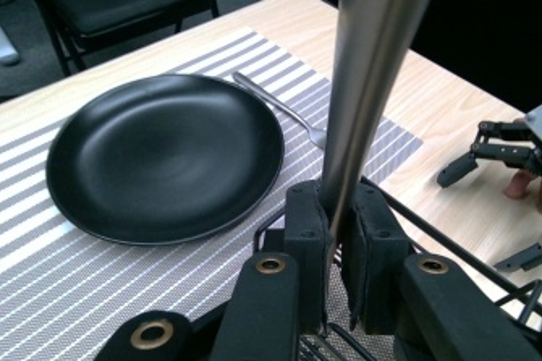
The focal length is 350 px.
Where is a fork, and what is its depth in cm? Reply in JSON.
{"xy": [280, 102], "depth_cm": 40.1}
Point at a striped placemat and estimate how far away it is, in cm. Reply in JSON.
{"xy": [23, 267], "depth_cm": 27.6}
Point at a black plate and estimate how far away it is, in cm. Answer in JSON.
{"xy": [164, 154], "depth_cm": 34.2}
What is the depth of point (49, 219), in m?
0.301
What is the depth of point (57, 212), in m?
0.306
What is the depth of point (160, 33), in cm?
144.3
